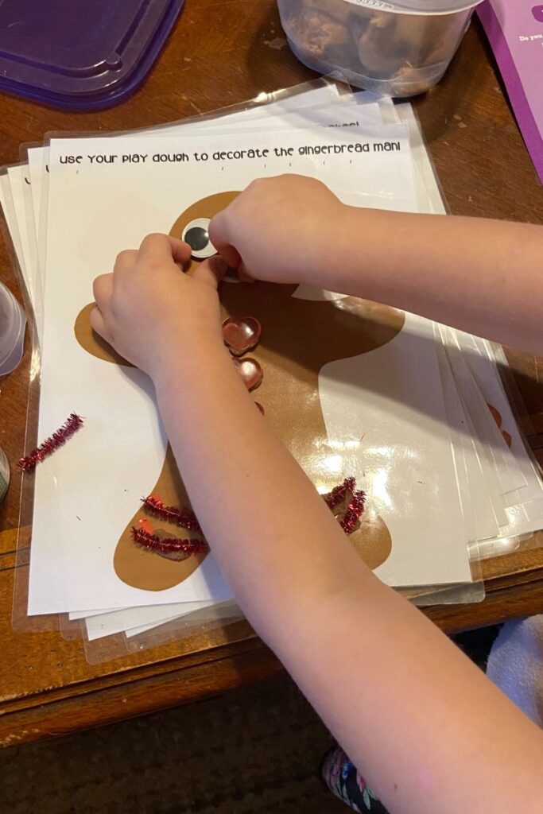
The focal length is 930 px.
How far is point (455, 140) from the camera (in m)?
0.547
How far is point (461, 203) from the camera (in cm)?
53.2
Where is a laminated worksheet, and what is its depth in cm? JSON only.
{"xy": [285, 361], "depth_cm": 49.9}
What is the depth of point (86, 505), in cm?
47.1
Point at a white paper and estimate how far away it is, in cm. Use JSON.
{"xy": [131, 385], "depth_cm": 49.4}
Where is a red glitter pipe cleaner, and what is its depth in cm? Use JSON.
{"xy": [168, 543], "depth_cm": 46.3}
